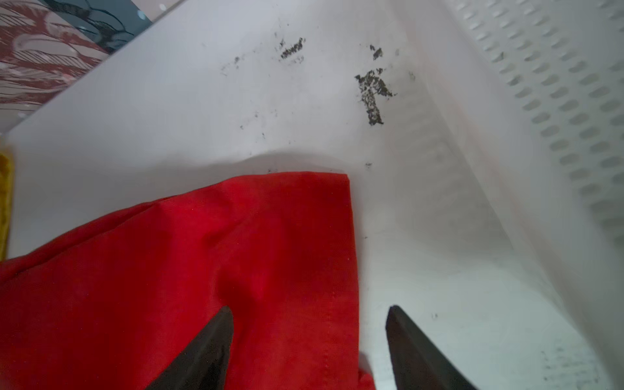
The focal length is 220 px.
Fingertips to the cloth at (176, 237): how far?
14.6 cm.
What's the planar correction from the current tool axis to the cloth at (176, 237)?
Left 11.2 cm / down 2.9 cm.
